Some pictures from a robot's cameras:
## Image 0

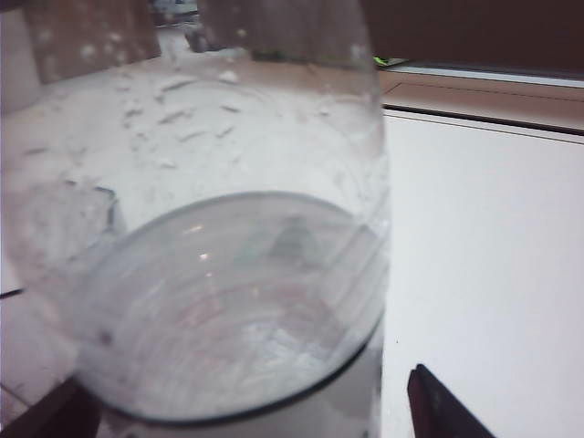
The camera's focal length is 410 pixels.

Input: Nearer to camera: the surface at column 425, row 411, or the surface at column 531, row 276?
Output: the surface at column 425, row 411
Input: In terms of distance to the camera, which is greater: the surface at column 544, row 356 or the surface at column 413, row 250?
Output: the surface at column 413, row 250
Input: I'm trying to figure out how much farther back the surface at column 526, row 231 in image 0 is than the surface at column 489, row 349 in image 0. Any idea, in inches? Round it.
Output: 3in
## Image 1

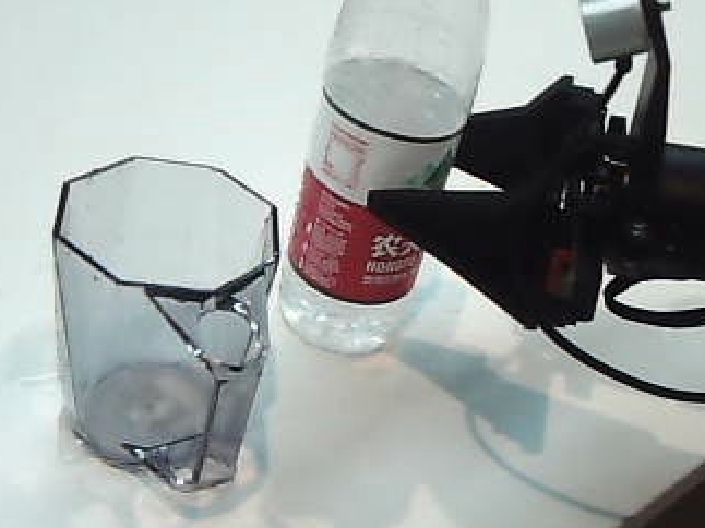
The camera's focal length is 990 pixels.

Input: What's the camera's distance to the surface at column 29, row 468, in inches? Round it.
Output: 16in
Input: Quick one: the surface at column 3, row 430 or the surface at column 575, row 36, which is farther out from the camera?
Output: the surface at column 575, row 36
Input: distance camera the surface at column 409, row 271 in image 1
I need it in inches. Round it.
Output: 18in
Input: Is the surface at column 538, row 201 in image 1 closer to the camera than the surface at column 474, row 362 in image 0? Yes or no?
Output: no
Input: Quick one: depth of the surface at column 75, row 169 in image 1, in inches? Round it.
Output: 22in
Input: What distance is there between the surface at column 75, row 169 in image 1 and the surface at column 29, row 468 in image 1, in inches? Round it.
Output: 8in
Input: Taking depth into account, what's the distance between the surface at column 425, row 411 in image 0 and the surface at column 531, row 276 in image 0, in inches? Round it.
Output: 8in
